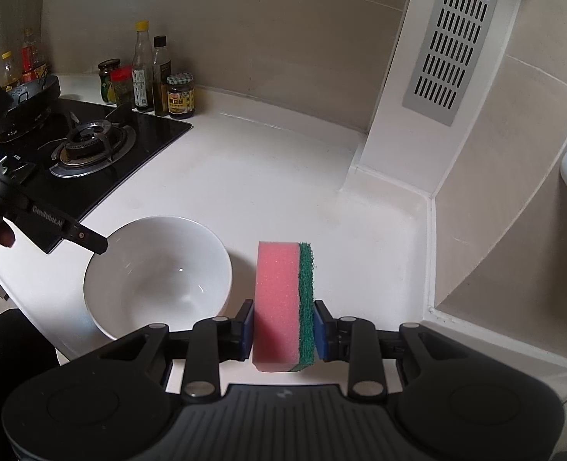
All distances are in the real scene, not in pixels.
What's the spatial distance between the spot at pixel (440, 133) and the spot at pixel (132, 277)? Answer in a sentence.

The actual distance between the spot at pixel (440, 133) and the spot at pixel (132, 277) is close to 479 mm.

depth from camera for the spot at pixel (339, 243)
Answer in a sentence.

In this image, the depth of the spot at pixel (339, 243) is roughly 432 mm.

What distance separates the spot at pixel (440, 133) from the camera? Answer in a sentence.

In camera coordinates, the spot at pixel (440, 133) has a depth of 381 mm.

Depth comparison between the spot at pixel (346, 331) and the spot at pixel (132, 277): which is farther? Answer in a sentence.

Of the spot at pixel (346, 331) and the spot at pixel (132, 277), the more remote from the camera is the spot at pixel (132, 277).

Camera distance of the spot at pixel (159, 253)? Answer in a sentence.

In camera coordinates, the spot at pixel (159, 253) has a depth of 334 mm.

So how far away from us is the spot at pixel (229, 96) in this picture? Answer in a sentence.

In this image, the depth of the spot at pixel (229, 96) is roughly 629 mm.

Range to the spot at pixel (456, 86)? Answer in a sentence.

The spot at pixel (456, 86) lies at roughly 323 mm from the camera.

Give an estimate of the distance between the spot at pixel (229, 96) and the spot at pixel (159, 253). Answer in a sentence.

Between the spot at pixel (229, 96) and the spot at pixel (159, 253), the distance is 458 mm.

